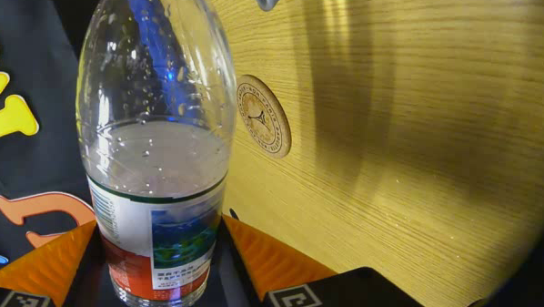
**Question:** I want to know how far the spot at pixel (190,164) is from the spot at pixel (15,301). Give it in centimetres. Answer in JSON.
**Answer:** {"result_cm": 7.8}

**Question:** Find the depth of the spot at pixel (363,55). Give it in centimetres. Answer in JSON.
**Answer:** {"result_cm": 16.5}

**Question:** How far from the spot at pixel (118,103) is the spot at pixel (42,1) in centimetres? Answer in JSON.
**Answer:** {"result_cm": 64.4}

